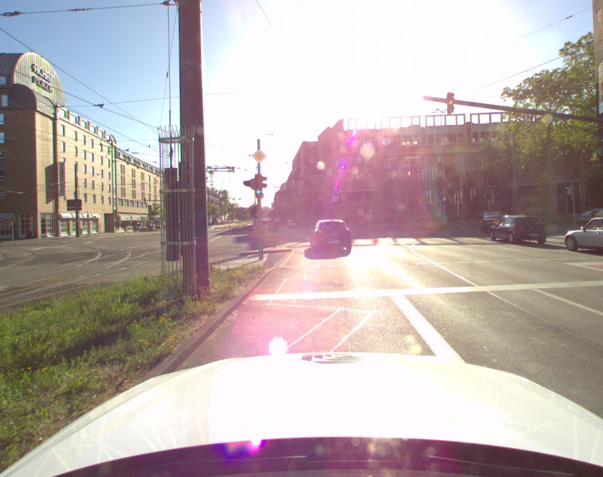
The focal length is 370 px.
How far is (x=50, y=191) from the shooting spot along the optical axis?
2459 inches

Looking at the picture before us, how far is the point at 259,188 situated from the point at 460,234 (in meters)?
18.4

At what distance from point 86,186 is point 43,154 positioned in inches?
567

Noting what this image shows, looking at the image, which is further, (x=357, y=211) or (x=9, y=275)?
(x=357, y=211)

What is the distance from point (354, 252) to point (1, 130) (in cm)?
6524

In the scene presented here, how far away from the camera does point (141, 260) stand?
17266 mm

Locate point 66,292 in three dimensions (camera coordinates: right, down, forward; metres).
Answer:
(-5.07, 1.14, 8.63)

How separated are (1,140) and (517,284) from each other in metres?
72.4

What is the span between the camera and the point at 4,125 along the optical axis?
57958 millimetres

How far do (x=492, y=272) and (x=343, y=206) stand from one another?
201 ft

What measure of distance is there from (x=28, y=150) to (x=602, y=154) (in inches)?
2769

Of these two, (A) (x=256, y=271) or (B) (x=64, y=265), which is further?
(B) (x=64, y=265)

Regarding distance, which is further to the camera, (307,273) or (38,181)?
(38,181)

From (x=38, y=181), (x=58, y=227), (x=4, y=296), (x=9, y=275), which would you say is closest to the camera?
(x=4, y=296)

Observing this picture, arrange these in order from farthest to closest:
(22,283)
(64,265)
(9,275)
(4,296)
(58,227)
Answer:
(58,227) > (64,265) > (9,275) > (22,283) > (4,296)

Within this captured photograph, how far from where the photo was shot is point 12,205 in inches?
2310

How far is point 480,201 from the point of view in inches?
2528

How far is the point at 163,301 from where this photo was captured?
276 inches

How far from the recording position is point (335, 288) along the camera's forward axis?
8.05 meters

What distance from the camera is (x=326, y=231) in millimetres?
16223

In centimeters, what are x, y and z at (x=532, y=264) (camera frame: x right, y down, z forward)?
(688, 76, 1059)

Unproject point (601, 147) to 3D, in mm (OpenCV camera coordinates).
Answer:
(19905, -5922, 22765)

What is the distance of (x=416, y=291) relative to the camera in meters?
7.48
